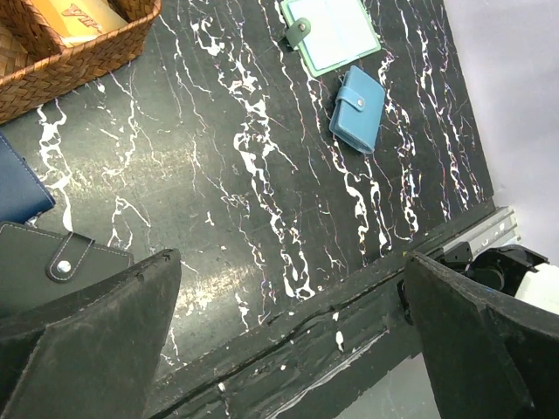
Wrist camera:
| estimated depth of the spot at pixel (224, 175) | 42.6 cm. |
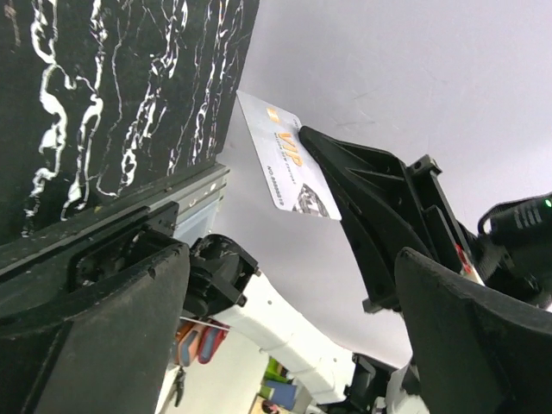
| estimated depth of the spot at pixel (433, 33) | 55.3 cm. |
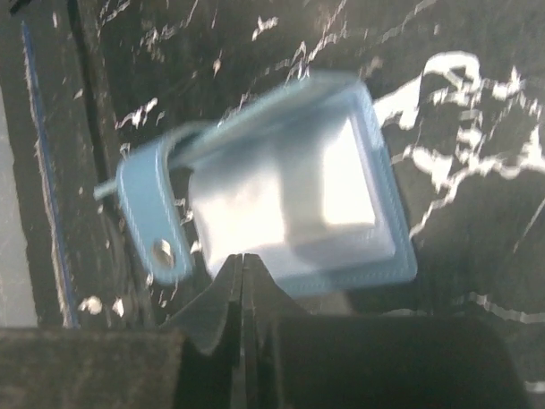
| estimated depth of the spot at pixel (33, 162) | 33.1 cm. |
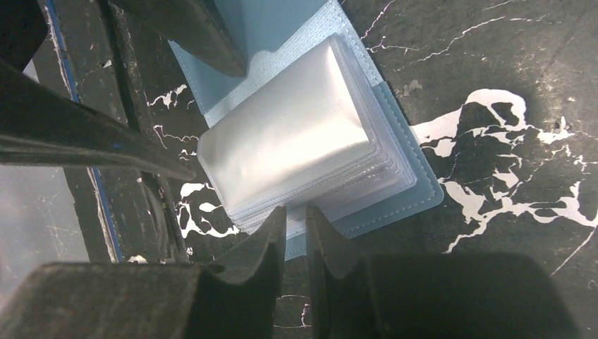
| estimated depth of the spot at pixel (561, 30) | 10.3 cm. |
